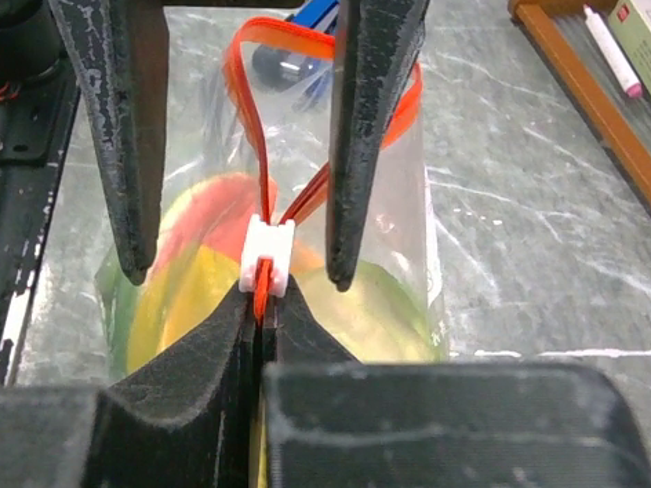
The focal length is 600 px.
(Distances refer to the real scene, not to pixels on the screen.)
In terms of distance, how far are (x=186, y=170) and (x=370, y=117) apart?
35.1 cm

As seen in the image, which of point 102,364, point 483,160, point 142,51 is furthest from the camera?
point 483,160

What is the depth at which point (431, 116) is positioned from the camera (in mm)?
497

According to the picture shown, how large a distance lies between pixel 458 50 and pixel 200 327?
19.59 inches

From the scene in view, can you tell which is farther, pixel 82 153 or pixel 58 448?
pixel 82 153

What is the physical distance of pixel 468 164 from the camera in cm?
47.5

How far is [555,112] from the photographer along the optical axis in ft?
1.688

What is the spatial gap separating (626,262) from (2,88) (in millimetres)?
489

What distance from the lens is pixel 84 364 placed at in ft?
1.196

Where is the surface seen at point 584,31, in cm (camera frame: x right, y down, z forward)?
(23.8, -19.7, 55.3)

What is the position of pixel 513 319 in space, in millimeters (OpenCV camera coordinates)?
(126, 50, 414)

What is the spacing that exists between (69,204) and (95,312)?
0.288ft

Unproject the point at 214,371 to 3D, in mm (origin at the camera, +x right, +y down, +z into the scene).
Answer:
(-15, 18, 83)

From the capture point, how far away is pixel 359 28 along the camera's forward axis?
10.7 cm

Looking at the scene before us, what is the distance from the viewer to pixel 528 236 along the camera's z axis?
449 millimetres

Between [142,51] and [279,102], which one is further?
[279,102]

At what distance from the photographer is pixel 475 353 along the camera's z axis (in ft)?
1.308

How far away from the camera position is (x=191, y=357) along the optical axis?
0.089 meters

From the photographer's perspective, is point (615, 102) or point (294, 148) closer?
point (294, 148)

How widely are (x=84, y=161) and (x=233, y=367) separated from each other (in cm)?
39.6

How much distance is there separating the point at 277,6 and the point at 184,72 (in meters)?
0.360

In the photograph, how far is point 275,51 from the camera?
0.481 metres

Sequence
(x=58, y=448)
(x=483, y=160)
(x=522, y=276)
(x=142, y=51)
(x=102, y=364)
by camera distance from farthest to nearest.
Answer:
(x=483, y=160), (x=522, y=276), (x=102, y=364), (x=142, y=51), (x=58, y=448)
